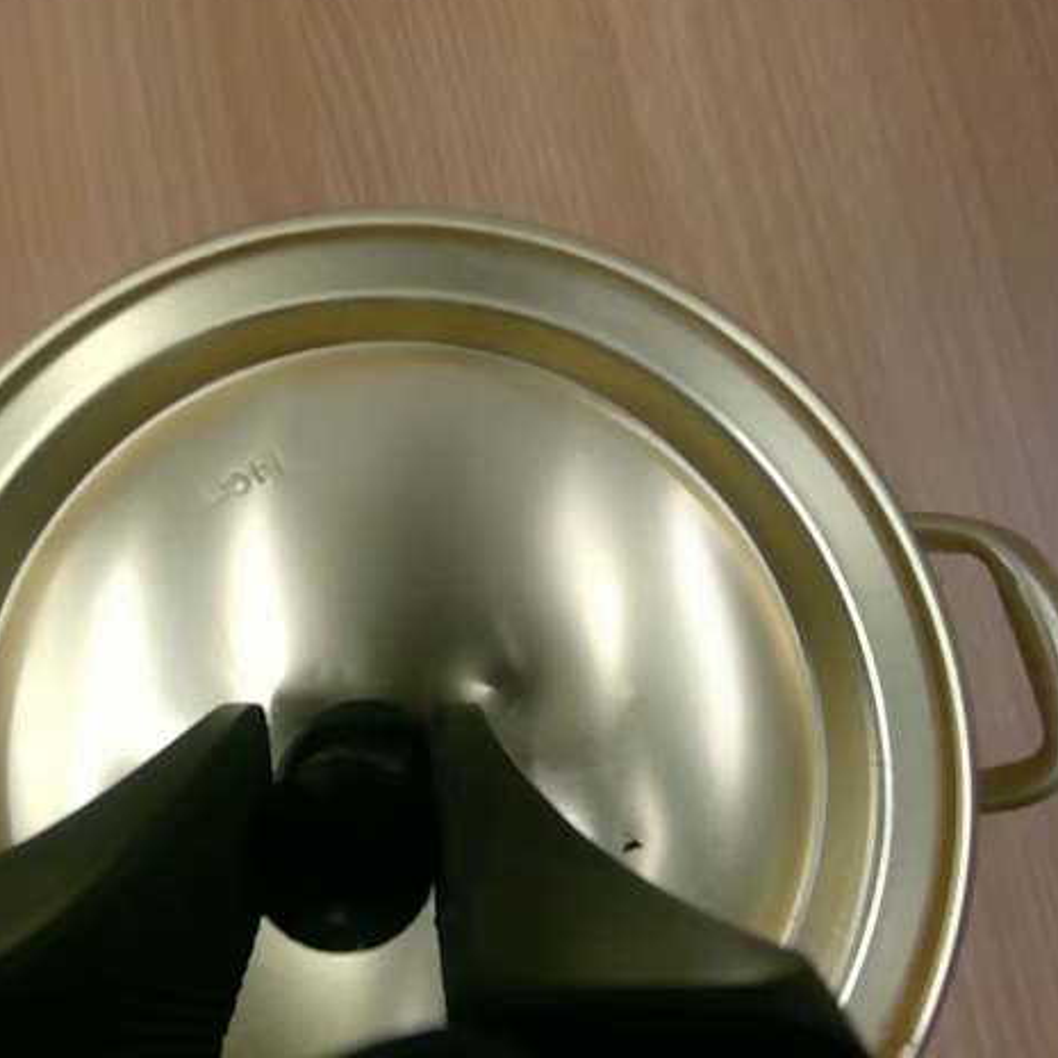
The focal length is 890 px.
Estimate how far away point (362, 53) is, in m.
0.27
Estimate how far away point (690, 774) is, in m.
0.14
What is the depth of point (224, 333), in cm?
14.6
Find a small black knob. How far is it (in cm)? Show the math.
Location: (351, 865)
Endpoints: (348, 704), (348, 952)
Apparent size = 952 - 704 = 248 px
True size ≈ 3.3 cm
Depth = focal length · true size / apparent size = 890 · 3.3 / 248 = 11.8 cm
